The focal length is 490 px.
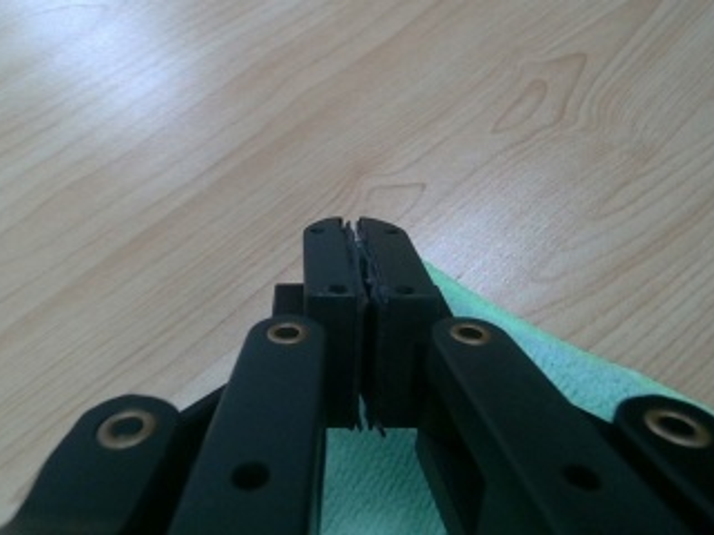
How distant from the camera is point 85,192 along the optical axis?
0.17 m

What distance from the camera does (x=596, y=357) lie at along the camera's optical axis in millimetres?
149

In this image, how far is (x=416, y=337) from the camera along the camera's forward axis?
8.8cm

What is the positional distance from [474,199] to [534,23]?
102 millimetres

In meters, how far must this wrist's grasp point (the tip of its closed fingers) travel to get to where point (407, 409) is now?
0.04

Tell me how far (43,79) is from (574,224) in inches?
8.55

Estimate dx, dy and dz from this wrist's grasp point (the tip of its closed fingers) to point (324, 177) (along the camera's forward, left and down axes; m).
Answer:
(0.068, 0.008, -0.028)

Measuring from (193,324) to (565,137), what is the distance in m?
0.15

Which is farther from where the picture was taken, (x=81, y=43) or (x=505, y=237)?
(x=81, y=43)

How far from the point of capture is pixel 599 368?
14.5 centimetres

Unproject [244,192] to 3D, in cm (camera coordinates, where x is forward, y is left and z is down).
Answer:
(17.1, 4.1, -2.7)

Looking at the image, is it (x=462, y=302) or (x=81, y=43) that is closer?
(x=462, y=302)

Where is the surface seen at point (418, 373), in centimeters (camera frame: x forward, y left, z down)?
(9.0, -1.1, 1.9)

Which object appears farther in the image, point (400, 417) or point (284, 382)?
point (400, 417)

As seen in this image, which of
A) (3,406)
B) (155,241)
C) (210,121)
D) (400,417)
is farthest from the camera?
(210,121)

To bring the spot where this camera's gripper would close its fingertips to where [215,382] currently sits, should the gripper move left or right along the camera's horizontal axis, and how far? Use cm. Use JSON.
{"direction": "left", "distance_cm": 3.8}

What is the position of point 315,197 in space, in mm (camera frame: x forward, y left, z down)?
(172, 15, -25)

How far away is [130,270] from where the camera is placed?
155 millimetres

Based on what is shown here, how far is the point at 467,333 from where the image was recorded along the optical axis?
8.4 cm

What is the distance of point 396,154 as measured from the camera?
0.18 metres

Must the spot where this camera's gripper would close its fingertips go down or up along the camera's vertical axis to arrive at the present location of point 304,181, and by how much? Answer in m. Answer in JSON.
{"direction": "up", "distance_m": 0.026}

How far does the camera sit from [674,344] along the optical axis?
15.3cm

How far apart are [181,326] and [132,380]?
0.02 metres

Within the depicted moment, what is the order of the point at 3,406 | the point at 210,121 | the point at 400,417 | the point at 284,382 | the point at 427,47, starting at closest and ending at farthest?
the point at 284,382
the point at 400,417
the point at 3,406
the point at 210,121
the point at 427,47

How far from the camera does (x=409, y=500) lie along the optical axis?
107 millimetres

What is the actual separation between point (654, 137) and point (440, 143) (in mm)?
81

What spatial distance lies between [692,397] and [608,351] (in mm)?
25
